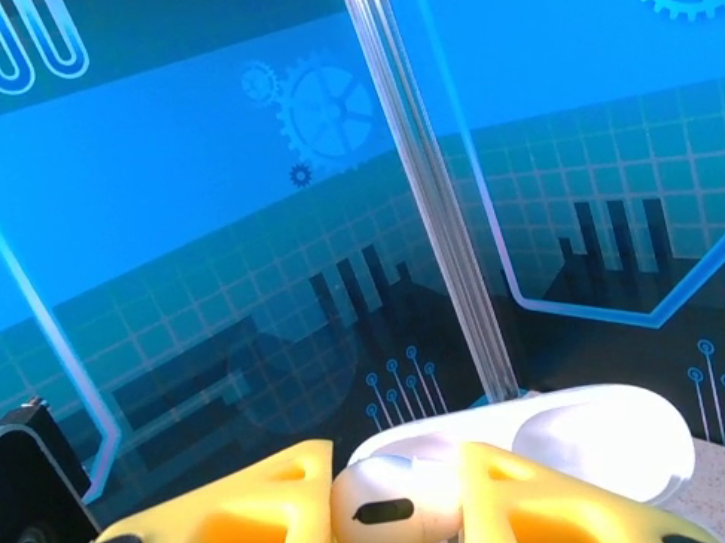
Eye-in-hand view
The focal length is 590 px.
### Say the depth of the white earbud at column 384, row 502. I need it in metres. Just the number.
0.080

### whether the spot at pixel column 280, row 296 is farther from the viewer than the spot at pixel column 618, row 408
Yes

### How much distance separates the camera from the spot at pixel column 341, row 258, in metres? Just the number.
0.784

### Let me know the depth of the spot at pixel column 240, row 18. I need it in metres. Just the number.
0.689

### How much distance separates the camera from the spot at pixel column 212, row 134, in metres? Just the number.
0.685

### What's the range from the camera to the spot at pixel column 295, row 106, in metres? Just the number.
0.735

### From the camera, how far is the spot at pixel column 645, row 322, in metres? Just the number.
0.655

